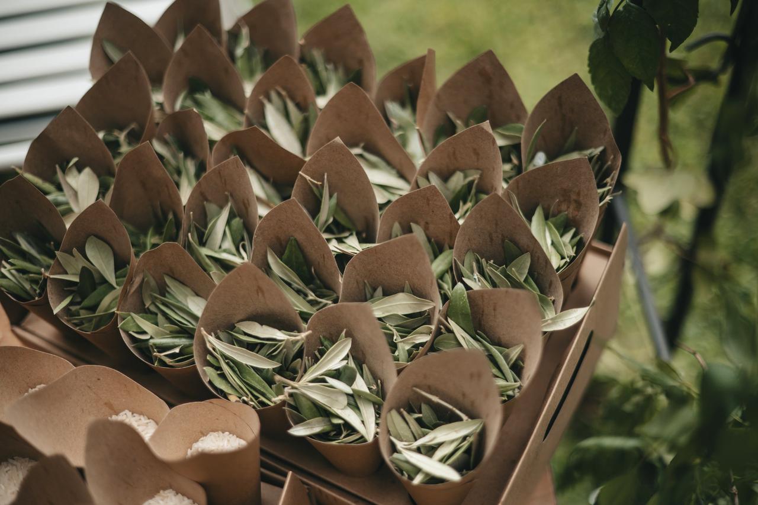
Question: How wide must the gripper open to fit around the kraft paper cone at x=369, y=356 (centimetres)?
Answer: 7.7 centimetres.

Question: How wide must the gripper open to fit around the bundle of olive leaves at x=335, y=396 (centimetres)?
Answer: 6.2 centimetres.

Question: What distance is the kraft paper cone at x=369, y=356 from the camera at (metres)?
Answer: 0.678 metres.

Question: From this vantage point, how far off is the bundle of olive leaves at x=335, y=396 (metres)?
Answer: 0.666 metres.

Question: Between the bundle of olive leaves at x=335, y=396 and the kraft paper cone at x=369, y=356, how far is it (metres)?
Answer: 0.036 metres.

